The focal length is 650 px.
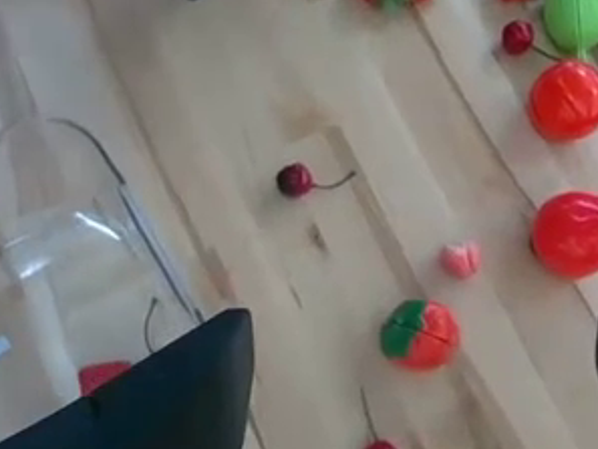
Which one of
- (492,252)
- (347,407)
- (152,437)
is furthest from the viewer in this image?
(492,252)

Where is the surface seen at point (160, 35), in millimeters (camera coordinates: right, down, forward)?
(-94, -130, 466)

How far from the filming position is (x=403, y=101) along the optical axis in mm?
462

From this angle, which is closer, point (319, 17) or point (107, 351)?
point (107, 351)

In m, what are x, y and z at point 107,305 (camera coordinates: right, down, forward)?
(-0.113, 0.048, 0.409)

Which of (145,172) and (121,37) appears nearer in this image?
(145,172)

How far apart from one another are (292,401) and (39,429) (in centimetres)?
34.1

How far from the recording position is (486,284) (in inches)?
16.73

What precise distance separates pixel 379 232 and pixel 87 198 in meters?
0.185

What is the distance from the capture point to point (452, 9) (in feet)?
1.601

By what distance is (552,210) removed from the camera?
405mm

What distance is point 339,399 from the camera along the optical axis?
399 mm

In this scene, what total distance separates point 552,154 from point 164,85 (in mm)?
276

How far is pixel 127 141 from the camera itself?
1.448ft

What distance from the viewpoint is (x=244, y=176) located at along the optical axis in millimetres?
439

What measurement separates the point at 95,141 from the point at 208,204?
8.3cm

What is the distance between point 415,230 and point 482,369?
100mm

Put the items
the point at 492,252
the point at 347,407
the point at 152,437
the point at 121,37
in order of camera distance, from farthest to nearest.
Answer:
the point at 121,37 → the point at 492,252 → the point at 347,407 → the point at 152,437

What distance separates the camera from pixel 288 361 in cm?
40.4

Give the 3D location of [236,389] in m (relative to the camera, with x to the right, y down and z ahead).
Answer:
(-0.009, 0.023, 0.095)

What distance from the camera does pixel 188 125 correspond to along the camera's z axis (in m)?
0.447

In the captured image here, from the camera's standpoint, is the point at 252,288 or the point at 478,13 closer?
the point at 252,288

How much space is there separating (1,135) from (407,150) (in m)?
0.262
